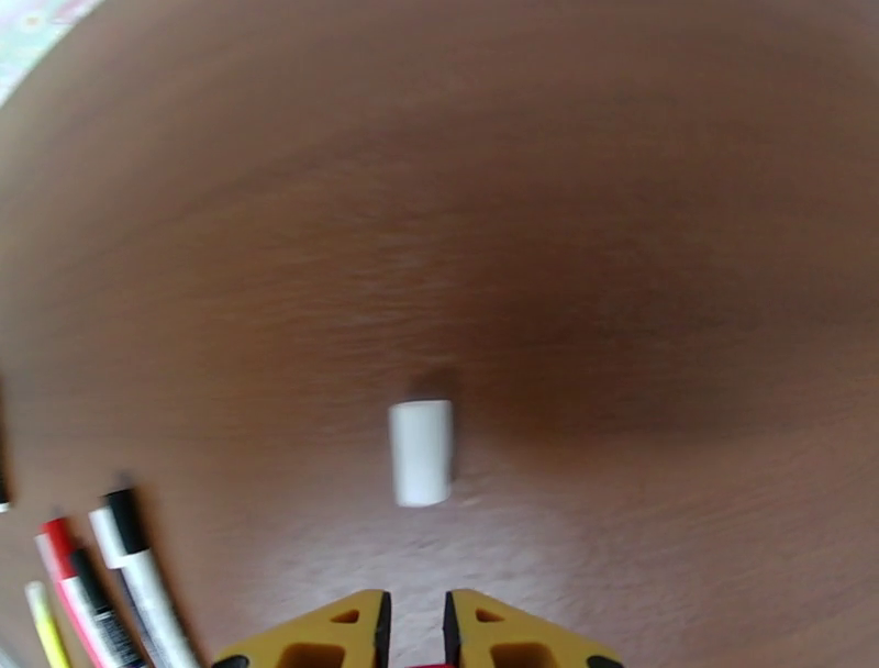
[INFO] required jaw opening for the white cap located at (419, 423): 1.9 cm
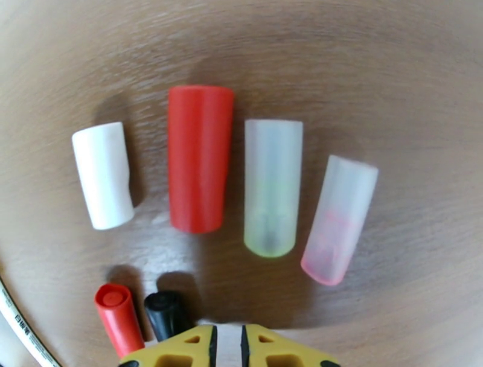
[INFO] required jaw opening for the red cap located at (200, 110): 1.6 cm
